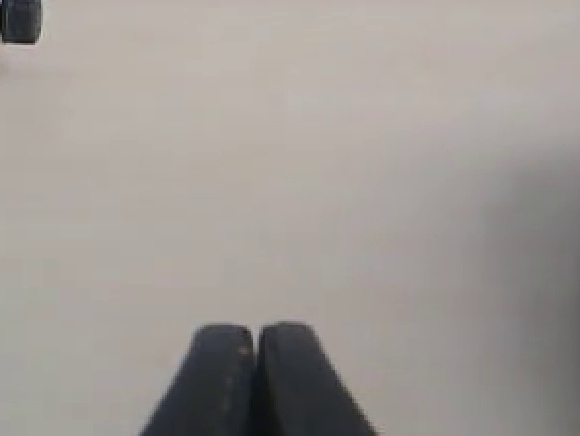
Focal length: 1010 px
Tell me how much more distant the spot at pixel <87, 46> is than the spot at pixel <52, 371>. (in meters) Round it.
0.21 meters
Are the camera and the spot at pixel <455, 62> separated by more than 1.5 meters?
no
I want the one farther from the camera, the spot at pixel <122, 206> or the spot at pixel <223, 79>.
the spot at pixel <223, 79>
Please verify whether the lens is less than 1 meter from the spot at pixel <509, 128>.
yes
